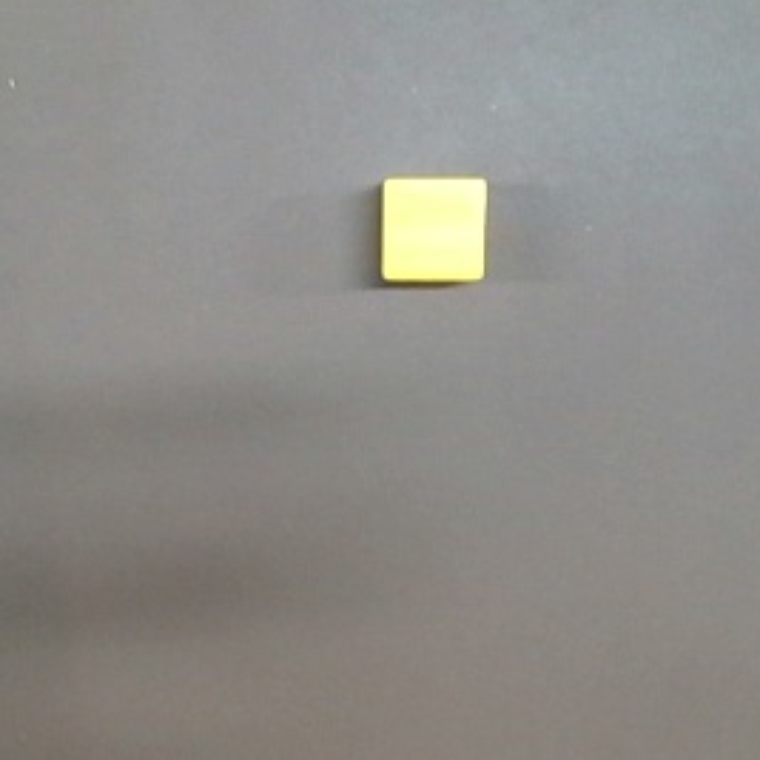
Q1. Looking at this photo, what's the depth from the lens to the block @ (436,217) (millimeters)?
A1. about 539 millimeters

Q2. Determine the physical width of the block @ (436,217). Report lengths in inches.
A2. about 2.0 inches

